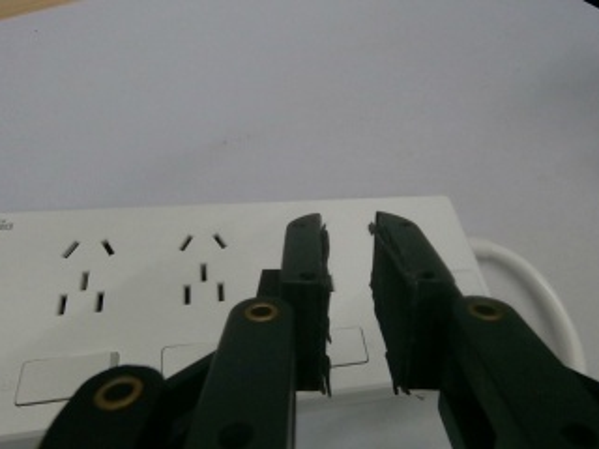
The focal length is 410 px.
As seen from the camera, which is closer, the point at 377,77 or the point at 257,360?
the point at 257,360

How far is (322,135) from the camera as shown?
250 millimetres

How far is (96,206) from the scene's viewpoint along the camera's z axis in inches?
7.93

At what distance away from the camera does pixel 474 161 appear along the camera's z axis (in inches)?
10.00

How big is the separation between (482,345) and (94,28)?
0.317m

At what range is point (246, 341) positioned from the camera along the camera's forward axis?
66 millimetres

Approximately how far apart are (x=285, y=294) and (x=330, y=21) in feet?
1.002

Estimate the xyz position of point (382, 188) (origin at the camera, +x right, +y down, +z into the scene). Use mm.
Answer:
(48, -21, 232)

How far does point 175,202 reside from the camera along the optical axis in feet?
0.684

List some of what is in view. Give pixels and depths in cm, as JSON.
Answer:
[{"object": "white power strip", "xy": [143, 289], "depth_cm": 15.5}]

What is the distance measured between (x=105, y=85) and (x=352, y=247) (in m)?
0.187

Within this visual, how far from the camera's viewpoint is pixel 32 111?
0.232 meters

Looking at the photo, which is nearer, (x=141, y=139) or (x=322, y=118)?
(x=141, y=139)

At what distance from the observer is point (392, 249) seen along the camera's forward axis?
9.2 cm

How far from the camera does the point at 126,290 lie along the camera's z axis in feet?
0.503

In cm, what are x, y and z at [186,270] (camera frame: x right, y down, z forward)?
(-4.5, 1.8, 16.1)

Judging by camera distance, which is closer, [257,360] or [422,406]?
[257,360]

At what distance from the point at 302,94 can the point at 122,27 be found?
0.139 metres
